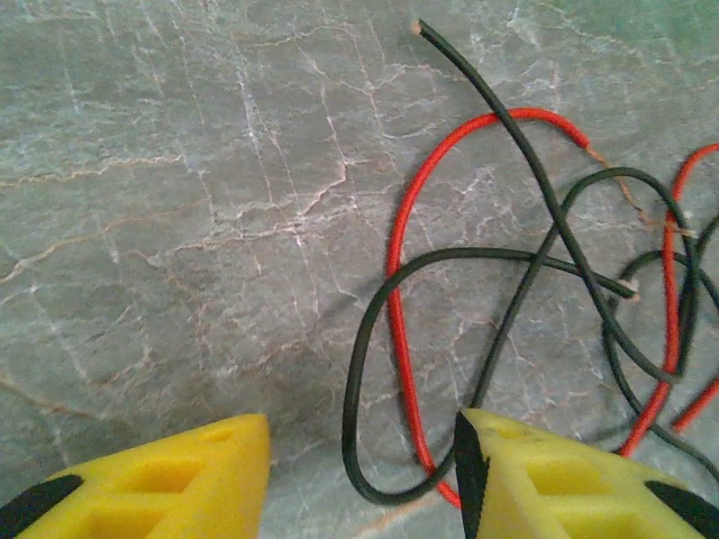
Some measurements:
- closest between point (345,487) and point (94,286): point (94,286)
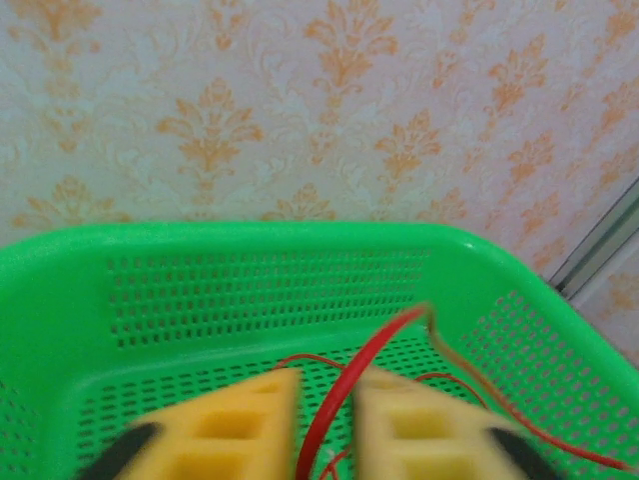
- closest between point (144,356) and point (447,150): point (144,356)
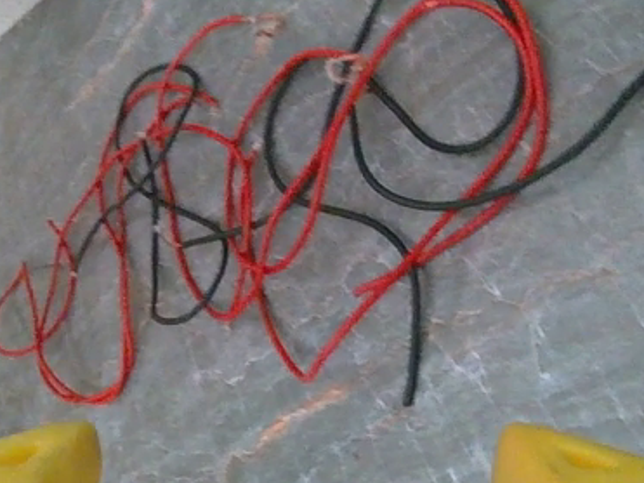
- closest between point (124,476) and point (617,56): point (617,56)
